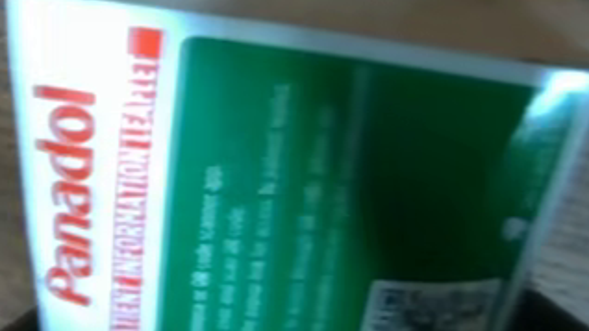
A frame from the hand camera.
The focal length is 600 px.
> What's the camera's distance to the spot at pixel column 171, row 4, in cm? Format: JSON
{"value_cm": 5.0}
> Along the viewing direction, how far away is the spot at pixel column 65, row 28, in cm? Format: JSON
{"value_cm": 5.0}
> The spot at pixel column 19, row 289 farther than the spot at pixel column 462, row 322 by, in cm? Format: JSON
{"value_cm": 3.6}
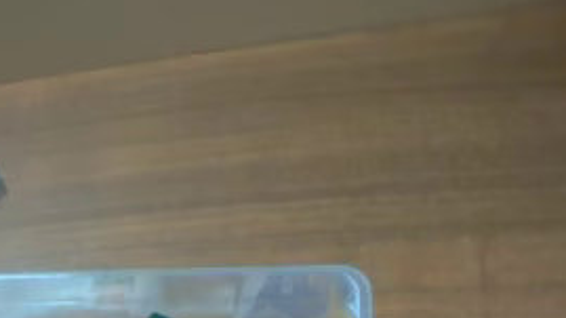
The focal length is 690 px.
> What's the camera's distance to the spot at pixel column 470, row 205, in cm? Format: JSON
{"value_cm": 56.5}
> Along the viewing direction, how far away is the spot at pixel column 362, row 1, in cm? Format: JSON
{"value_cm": 72.6}
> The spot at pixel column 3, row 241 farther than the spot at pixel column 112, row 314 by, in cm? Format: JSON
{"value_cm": 13.1}
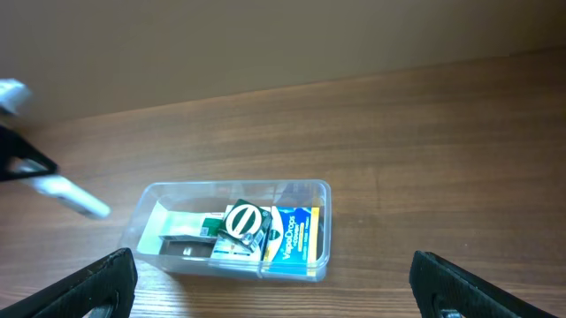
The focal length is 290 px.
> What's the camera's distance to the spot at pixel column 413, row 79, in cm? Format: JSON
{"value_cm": 67.0}
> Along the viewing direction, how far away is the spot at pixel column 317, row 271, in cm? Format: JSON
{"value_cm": 40.3}
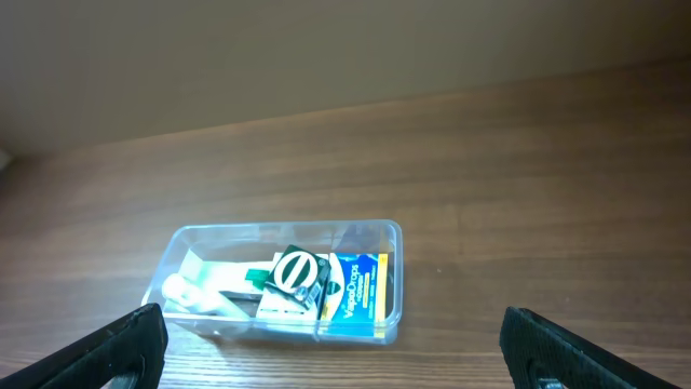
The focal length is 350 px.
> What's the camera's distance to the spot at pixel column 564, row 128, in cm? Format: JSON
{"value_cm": 59.2}
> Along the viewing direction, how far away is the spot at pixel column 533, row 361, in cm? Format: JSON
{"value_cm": 8.2}
